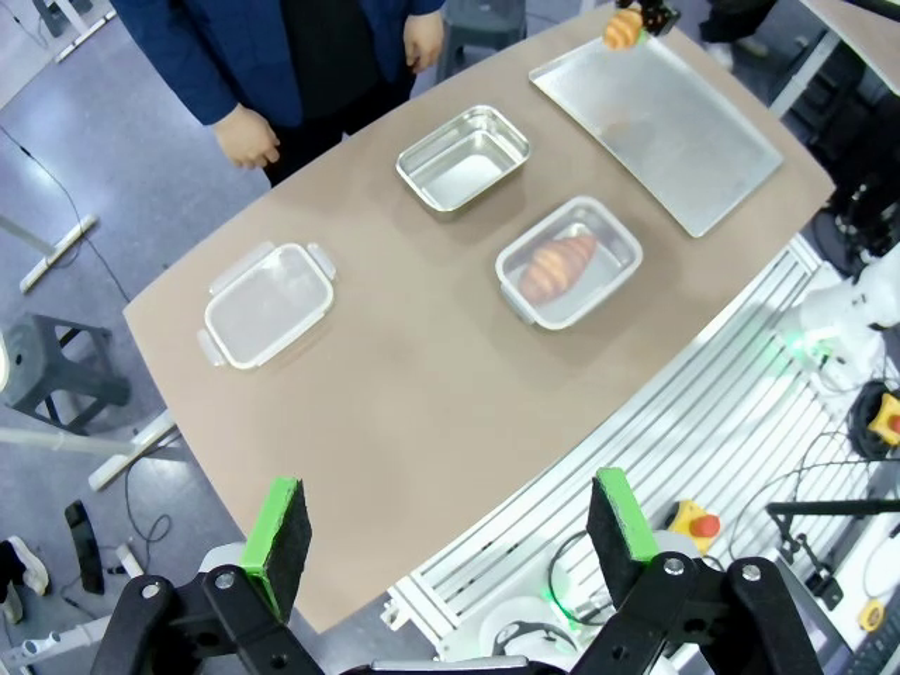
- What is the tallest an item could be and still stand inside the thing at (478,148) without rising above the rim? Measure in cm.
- 5 centimeters
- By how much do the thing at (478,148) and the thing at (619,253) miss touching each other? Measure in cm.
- 11 centimeters
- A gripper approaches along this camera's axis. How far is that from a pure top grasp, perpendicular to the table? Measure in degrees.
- 15 degrees
